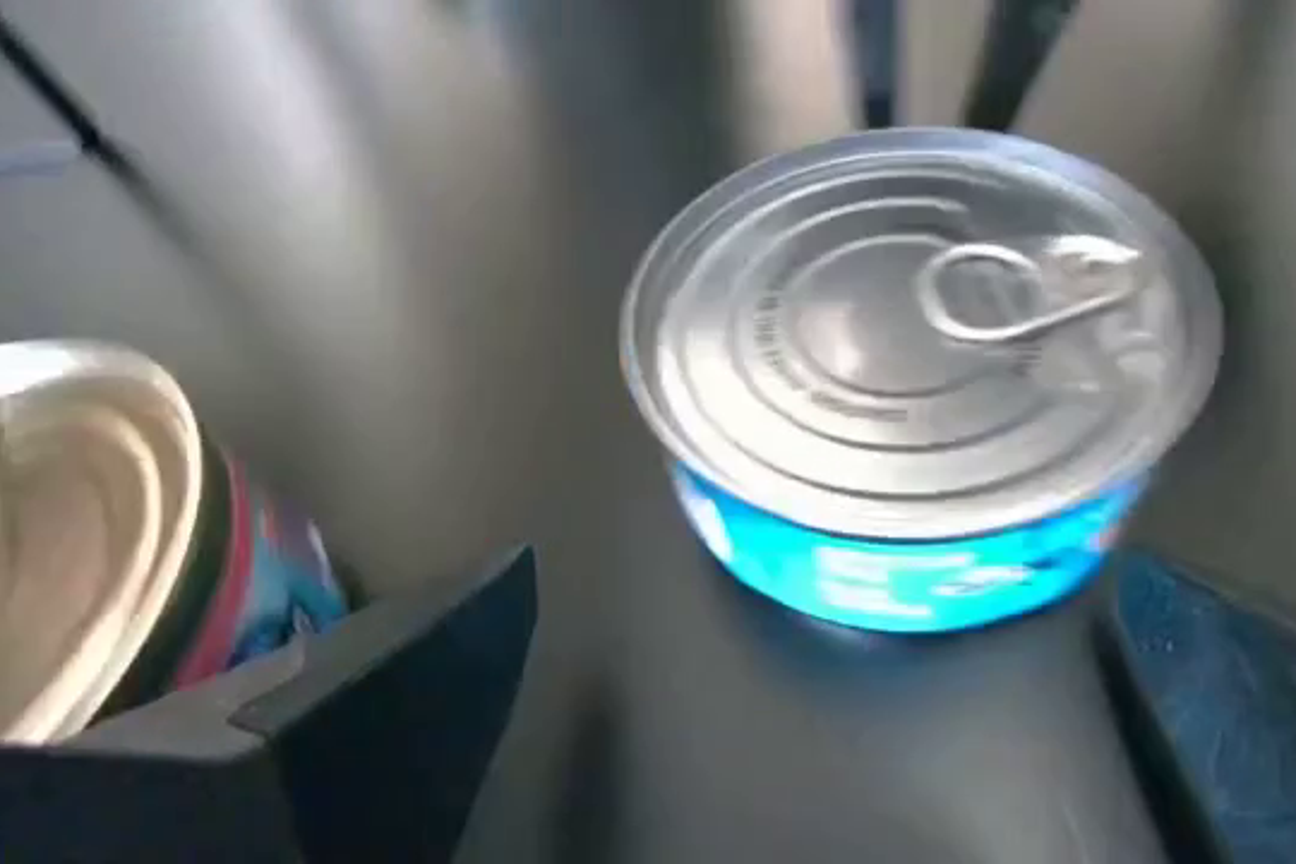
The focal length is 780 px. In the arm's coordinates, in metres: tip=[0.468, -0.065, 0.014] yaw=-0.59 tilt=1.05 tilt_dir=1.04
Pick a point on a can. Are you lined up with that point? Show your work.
Can: at (159, 574)
Where the gripper would land if lowered vertically: (832, 574)
Gap right in the image ≈ -0.076 m
Gap up in the image ≈ -0.011 m
Image right, in the arm's axes = (cos(yaw), sin(yaw)) = (cos(-0.59), sin(-0.59)) = (0.831, -0.556)
Image up, in the arm's axes = (-sin(yaw), cos(yaw)) = (0.556, 0.831)
Move = gap right · image right + gap up · image up = -0.076 · (0.831, -0.556) + (-0.011) · (0.556, 0.831) = (-0.069, 0.033) m
Target = tip + move = (0.468, -0.065) + (-0.069, 0.033) = (0.399, -0.032) m
Distance to move = √((-0.069)² + 0.033²) = 0.076 m
Lined up (within 0.02 m)? 0.076 ≥ 0.02, so no
